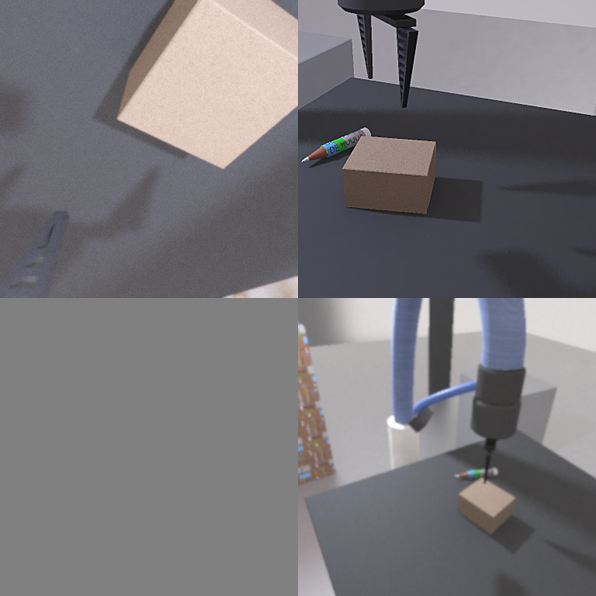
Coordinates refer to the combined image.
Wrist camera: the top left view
end effector lateral offset to the box at (221, 76) (cm; use signs: + is right): +1.5
the box at (221, 76) depth (from camera) (cm): 17.2
